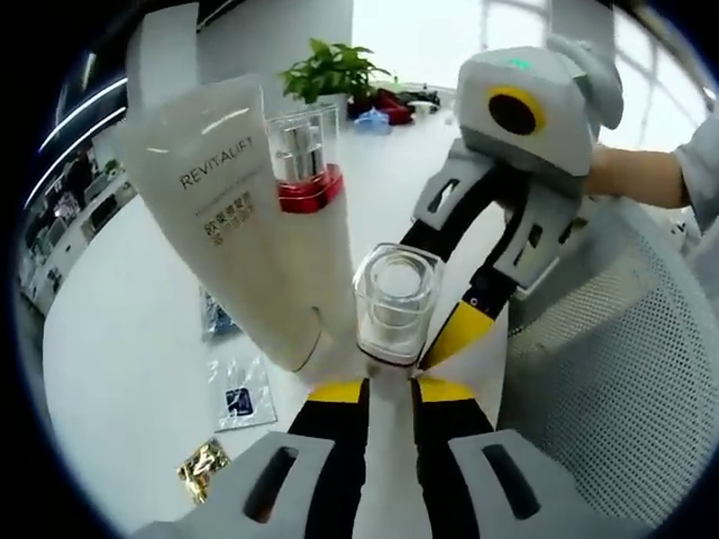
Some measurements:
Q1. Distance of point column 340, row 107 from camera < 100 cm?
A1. yes

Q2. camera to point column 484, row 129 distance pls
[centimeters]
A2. about 9.6 cm

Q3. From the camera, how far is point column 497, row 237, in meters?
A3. about 0.290 m

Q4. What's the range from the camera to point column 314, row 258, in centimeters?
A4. about 12.0 cm

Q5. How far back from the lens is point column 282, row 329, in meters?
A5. about 0.110 m

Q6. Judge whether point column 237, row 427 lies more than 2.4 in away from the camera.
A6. yes

